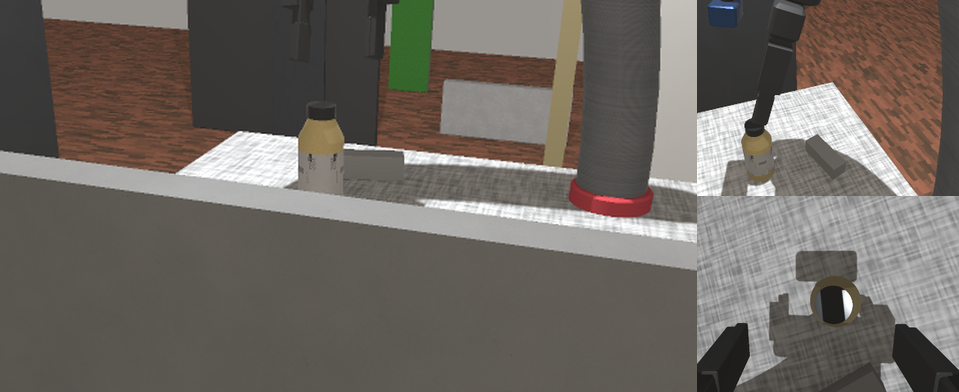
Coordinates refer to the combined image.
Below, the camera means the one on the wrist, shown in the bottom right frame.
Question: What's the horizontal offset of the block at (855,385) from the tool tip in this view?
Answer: 4.5 cm right

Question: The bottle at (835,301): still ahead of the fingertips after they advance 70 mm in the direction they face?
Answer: nope

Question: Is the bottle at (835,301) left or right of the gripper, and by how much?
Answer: 1.4 cm right

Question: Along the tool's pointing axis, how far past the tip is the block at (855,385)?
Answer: 9.4 cm

